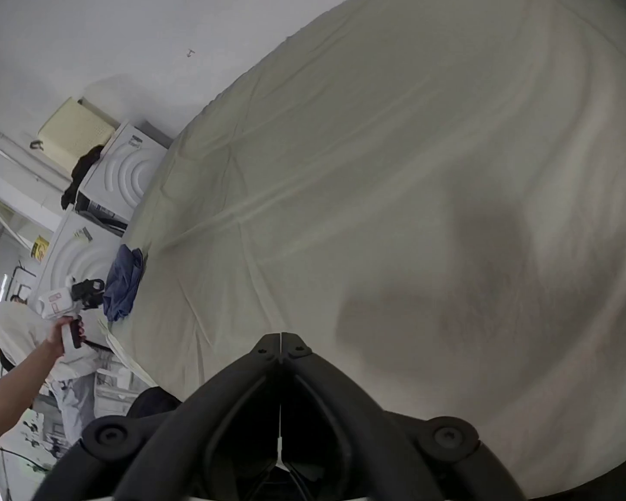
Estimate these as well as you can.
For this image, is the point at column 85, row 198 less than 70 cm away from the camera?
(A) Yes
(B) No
B

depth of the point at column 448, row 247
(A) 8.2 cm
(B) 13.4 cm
B

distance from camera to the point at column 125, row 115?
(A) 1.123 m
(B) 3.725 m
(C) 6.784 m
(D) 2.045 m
A

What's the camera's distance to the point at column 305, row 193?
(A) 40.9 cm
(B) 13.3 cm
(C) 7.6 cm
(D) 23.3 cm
D

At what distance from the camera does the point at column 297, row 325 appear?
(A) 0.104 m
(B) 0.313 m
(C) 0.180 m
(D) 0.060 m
C

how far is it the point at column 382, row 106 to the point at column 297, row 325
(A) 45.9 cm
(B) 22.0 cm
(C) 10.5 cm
B

